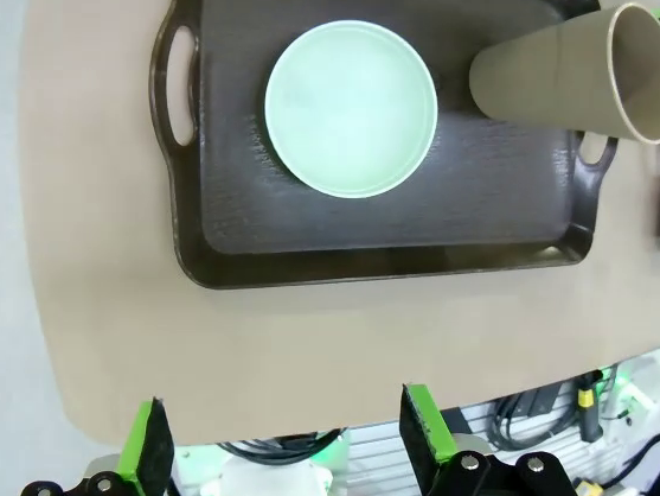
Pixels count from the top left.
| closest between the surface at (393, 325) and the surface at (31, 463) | The surface at (393, 325). |
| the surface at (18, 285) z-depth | 95.6 cm. |
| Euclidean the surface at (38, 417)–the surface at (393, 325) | 126.6 cm. |
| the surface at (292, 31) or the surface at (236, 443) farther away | The surface at (236, 443). |
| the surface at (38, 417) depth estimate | 105.4 cm. |
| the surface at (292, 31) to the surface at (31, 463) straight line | 154.4 cm. |
